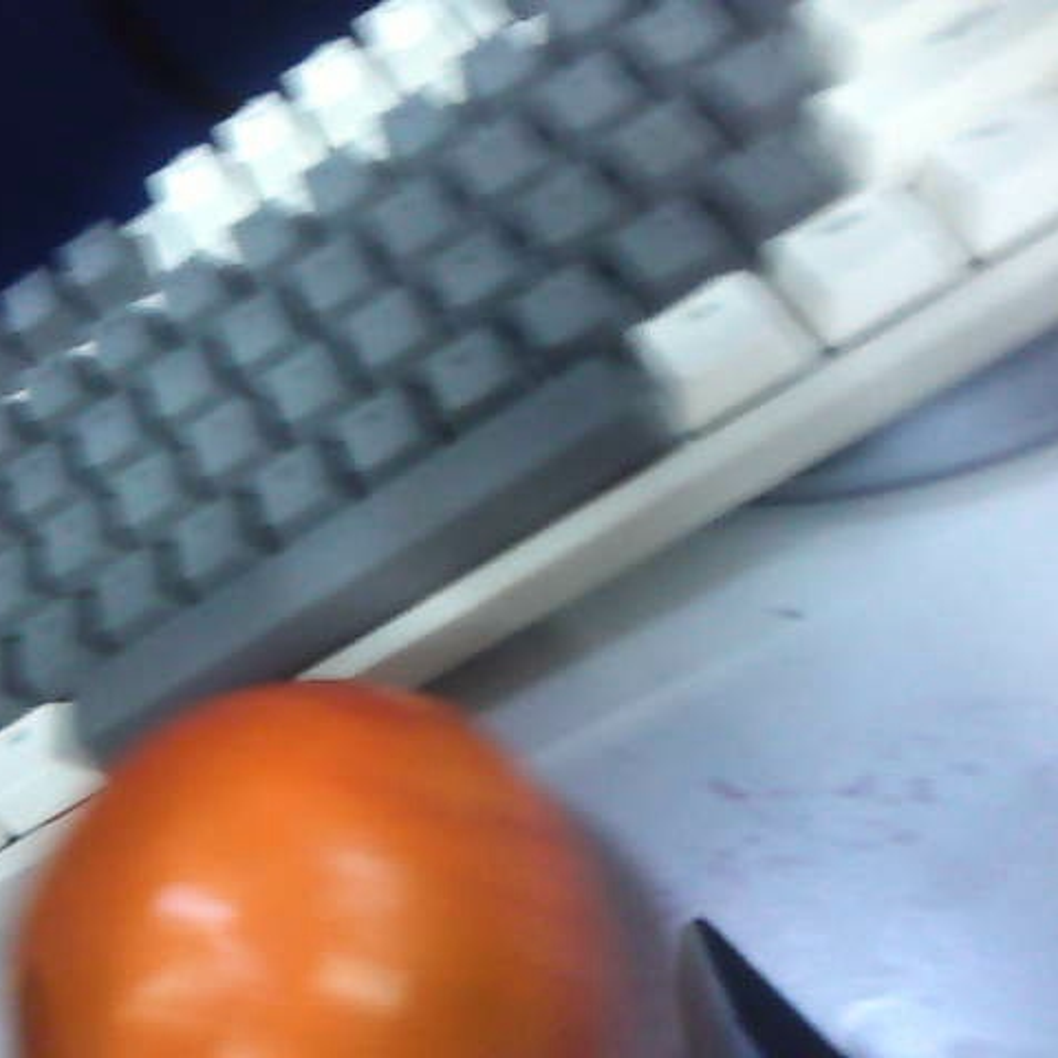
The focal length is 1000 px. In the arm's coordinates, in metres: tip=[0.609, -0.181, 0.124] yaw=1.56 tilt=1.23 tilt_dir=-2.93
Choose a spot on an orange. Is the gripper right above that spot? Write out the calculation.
Orange: pixel (329, 882)
Going straight down, the gripper lands at: (356, 961)
Offset right in the picture ≈ -0.002 m
Offset up in the picture ≈ 0.007 m
Picture right, in the arm's axes = (cos(yaw), sin(yaw)) = (cos(1.56), sin(1.56)) = (0.011, 1.000)
Picture up, in the arm's axes = (-sin(yaw), cos(yaw)) = (-1.000, 0.011)
Move = offset right · picture right + offset up · picture up = -0.002 · (0.011, 1.000) + 0.007 · (-1.000, 0.011) = (-0.007, -0.002) m
Target = tip + move = (0.609, -0.181) + (-0.007, -0.002) = (0.602, -0.183) m
Length of the move = √((-0.007)² + (-0.002)²) = 0.007 m
Lined up (within 0.02 m)? 0.007 < 0.02, so yes
